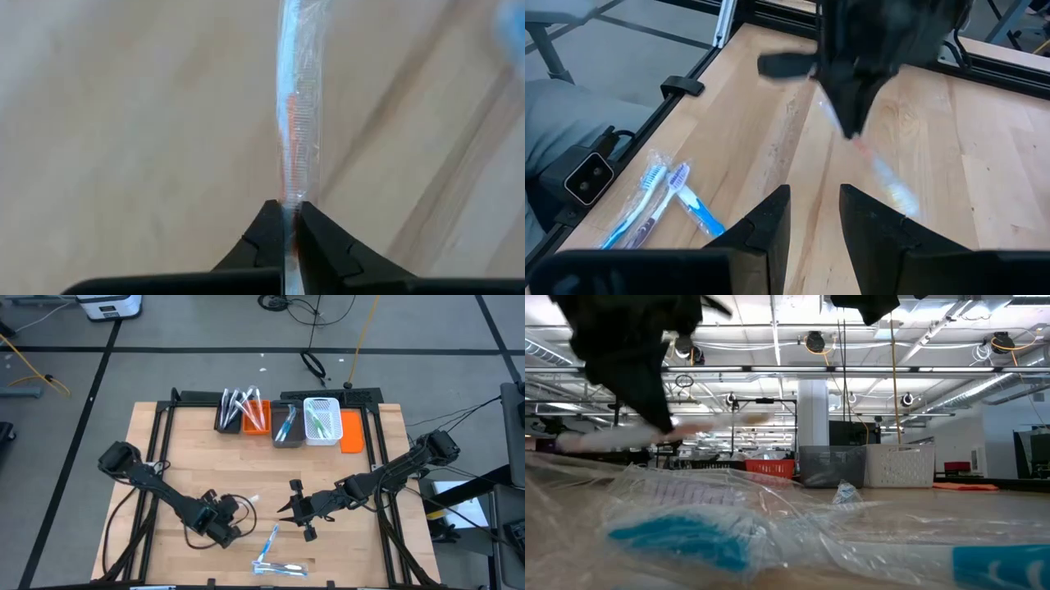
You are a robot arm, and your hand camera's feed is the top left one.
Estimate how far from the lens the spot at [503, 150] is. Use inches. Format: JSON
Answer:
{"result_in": 6.6}
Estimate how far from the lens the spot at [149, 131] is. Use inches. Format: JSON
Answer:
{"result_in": 7.0}
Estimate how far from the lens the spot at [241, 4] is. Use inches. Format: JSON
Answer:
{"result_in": 7.5}
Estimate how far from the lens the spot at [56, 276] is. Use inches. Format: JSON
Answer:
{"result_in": 6.5}
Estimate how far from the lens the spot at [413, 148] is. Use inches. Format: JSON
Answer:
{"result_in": 6.7}
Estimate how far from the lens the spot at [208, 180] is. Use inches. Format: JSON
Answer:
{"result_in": 6.8}
